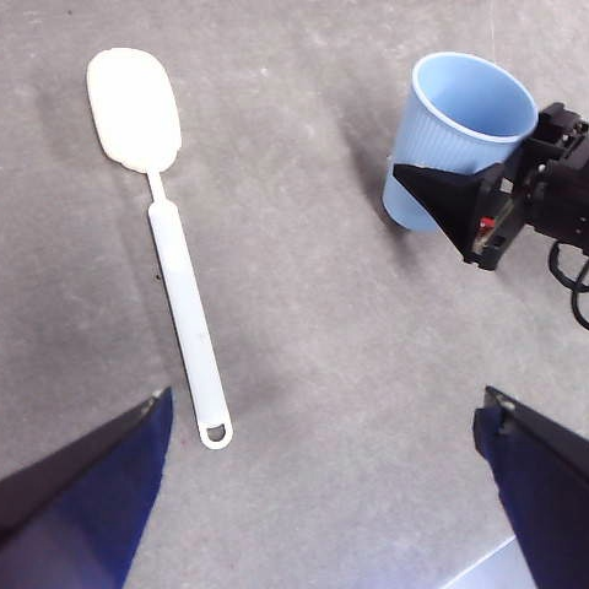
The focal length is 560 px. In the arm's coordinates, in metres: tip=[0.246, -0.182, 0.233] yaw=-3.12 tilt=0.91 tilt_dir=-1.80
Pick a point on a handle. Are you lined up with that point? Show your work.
Handle: pixel (193, 336)
Spot straight below the gripper: (209, 527)
Gap right in the picture ≈ -0.024 m
Gap up in the picture ≈ 0.107 m
Picture right, in the arm's axes = (cos(yaw), sin(yaw)) = (cos(-3.12), sin(-3.12)) = (-1.000, -0.022)
Picture up, in the arm's axes = (-sin(yaw), cos(yaw)) = (0.022, -1.000)
Move = gap right × picture right + gap up × picture up = -0.024 × (-1.000, -0.022) + 0.107 × (0.022, -1.000) = (0.026, -0.106) m
Goal = tip + move = (0.246, -0.182) + (0.026, -0.106) = (0.272, -0.288) m
Length of the move = √(0.026² + (-0.106)²) = 0.109 m
Lined up (within 0.02 m)? 0.109 ≥ 0.02, so no
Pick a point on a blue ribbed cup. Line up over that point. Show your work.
Blue ribbed cup: pixel (469, 113)
Spot straight below the gripper: (209, 527)
Gap right in the picture ≈ 0.146 m
Gap up in the picture ≈ 0.272 m
Picture right, in the arm's axes = (cos(yaw), sin(yaw)) = (cos(-3.12), sin(-3.12)) = (-1.000, -0.022)
Picture up, in the arm's axes = (-sin(yaw), cos(yaw)) = (0.022, -1.000)
Move = gap right × picture right + gap up × picture up = 0.146 × (-1.000, -0.022) + 0.272 × (0.022, -1.000) = (-0.140, -0.275) m
Goal = tip + move = (0.246, -0.182) + (-0.140, -0.275) = (0.106, -0.457) m
Length of the move = √((-0.140)² + (-0.275)²) = 0.309 m
Lined up before moving (within 0.02 m)? 0.309 ≥ 0.02, so no
